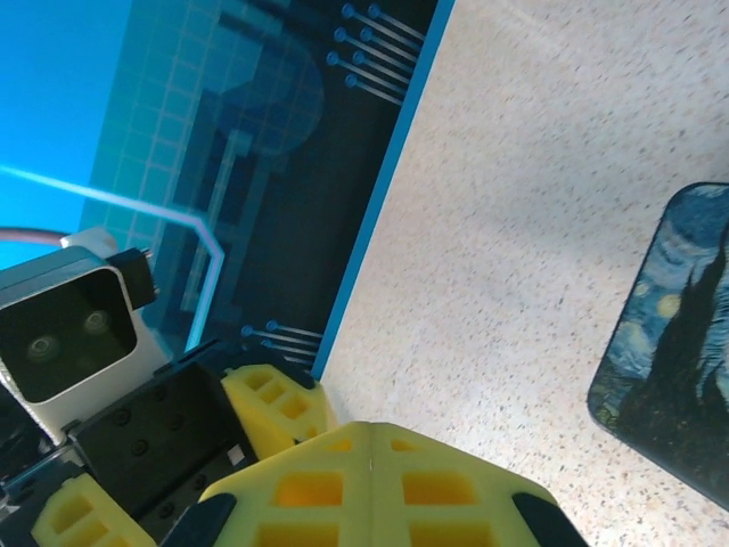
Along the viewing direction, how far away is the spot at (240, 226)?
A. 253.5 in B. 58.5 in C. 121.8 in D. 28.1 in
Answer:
D
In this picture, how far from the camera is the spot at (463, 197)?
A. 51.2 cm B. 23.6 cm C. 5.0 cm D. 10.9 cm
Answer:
A
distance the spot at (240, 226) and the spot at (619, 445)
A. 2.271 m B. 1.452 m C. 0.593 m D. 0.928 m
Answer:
C
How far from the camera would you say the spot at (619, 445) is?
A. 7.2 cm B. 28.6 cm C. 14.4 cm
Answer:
B
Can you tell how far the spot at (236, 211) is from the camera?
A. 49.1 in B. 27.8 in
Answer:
B
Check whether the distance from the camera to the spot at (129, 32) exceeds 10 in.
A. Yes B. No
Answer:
A
